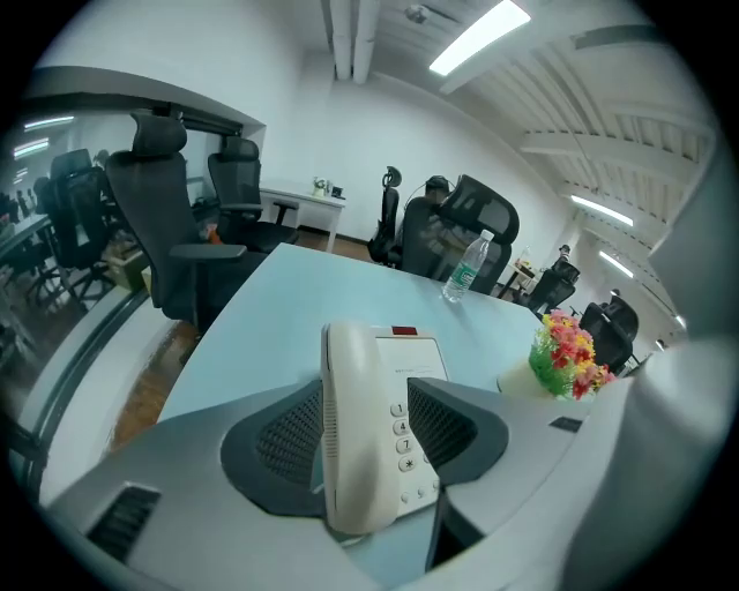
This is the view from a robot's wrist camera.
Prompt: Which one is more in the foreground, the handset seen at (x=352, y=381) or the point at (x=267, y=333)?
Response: the handset seen at (x=352, y=381)

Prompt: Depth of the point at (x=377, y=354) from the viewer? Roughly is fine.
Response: about 189 mm

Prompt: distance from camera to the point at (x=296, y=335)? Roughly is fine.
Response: about 251 mm

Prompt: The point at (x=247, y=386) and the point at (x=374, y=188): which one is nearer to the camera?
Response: the point at (x=247, y=386)

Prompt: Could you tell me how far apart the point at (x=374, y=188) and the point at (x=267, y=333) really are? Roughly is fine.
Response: about 2641 mm

